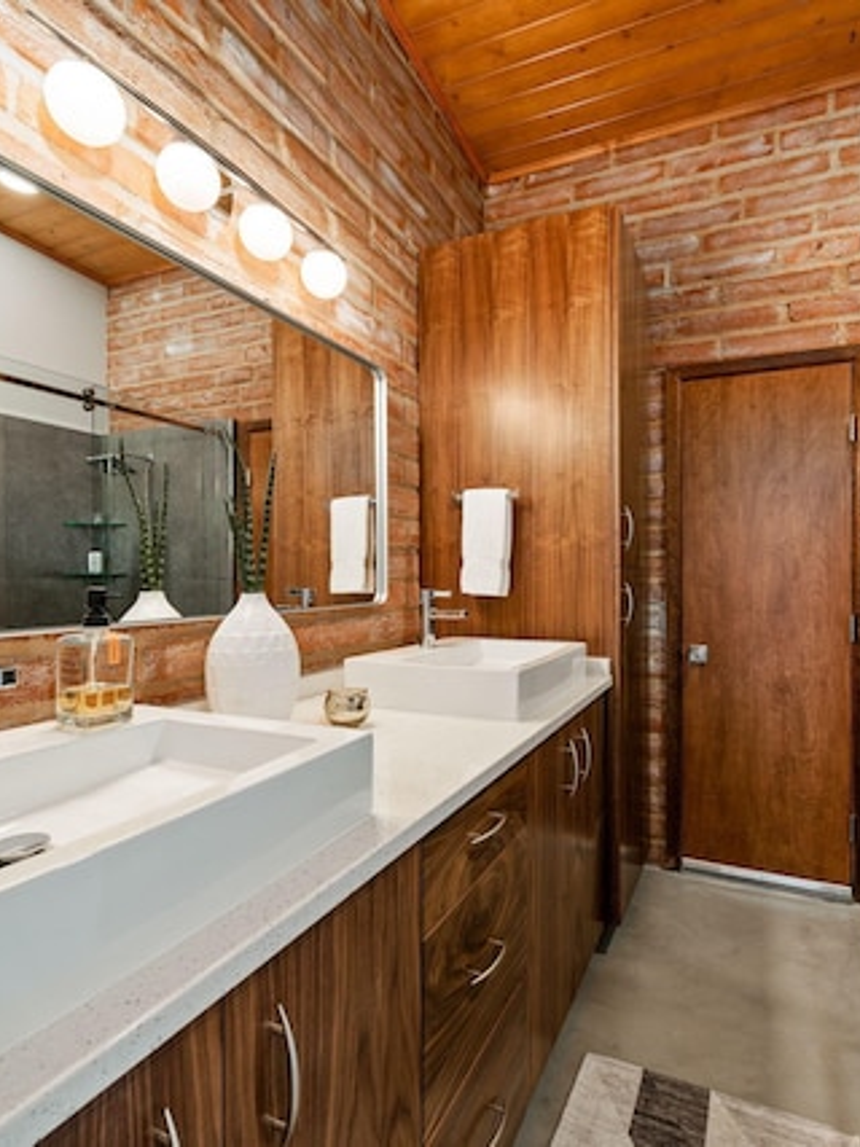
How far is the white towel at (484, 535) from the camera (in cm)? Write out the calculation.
Edges: (487, 487), (487, 598)
True size ≈ 36.1 cm
Size in pixels = 598 − 487 = 111 px
Focal length ≈ 650 px
Distance = focal length × true size / size in pixels = 650 × 36.1 / 111 = 211.4 cm
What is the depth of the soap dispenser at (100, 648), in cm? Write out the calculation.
Edges: (93, 586), (93, 727)
True size ≈ 22.8 cm
Size in pixels = 727 − 586 = 141 px
Distance = focal length × true size / size in pixels = 650 × 22.8 / 141 = 105.1 cm
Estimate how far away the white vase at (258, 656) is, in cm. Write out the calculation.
Edges: (255, 592), (255, 718)
True size ≈ 24.0 cm
Size in pixels = 718 − 592 = 126 px
Distance = focal length × true size / size in pixels = 650 × 24.0 / 126 = 123.8 cm
